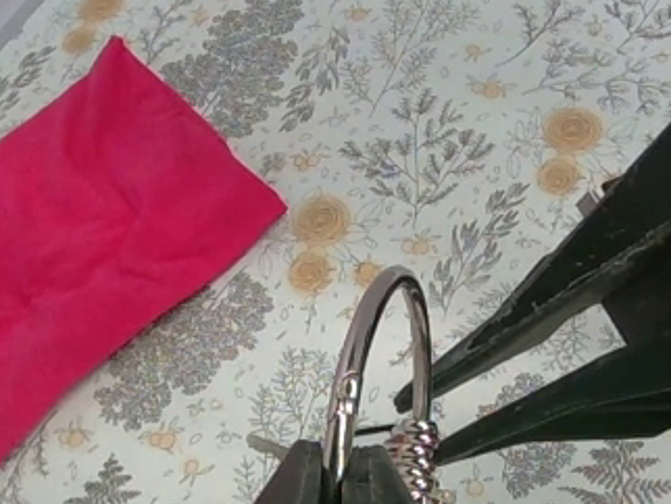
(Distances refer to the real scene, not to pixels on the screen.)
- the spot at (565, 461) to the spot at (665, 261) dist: 0.267 m
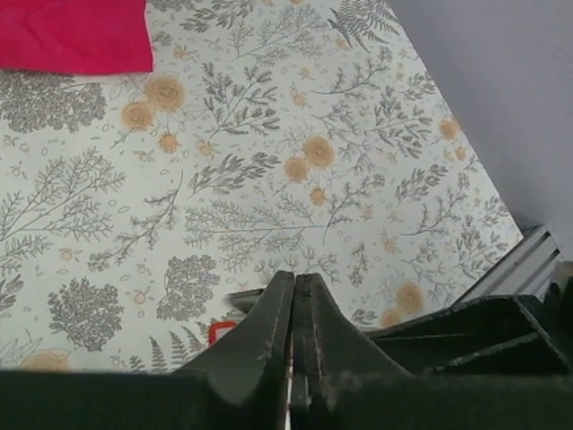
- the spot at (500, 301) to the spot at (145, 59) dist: 0.438 m
